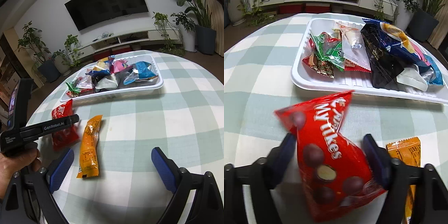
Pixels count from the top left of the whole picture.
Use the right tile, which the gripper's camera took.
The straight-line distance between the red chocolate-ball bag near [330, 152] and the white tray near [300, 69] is 0.104 m.
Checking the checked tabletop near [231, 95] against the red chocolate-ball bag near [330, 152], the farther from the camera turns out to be the checked tabletop.
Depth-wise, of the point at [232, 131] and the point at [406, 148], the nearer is the point at [232, 131].
